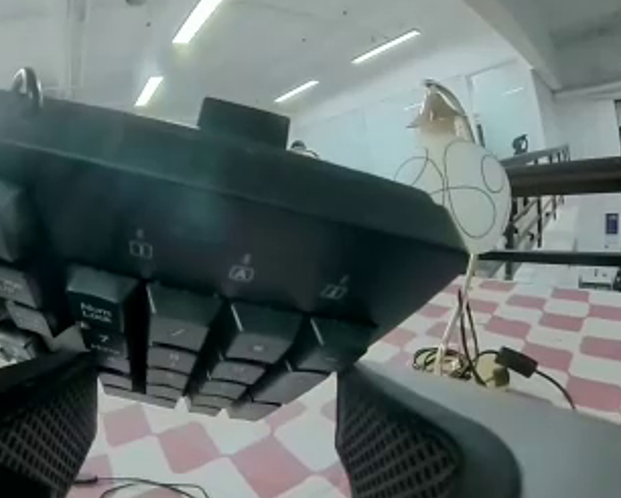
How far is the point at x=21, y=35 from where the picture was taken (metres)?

2.127 m

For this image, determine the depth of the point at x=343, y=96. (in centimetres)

643.7 cm

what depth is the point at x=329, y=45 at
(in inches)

195.3 in

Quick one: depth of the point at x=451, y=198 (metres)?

0.297 m

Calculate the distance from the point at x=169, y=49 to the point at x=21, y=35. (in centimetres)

227.3 cm

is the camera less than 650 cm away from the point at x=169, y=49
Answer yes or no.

Yes

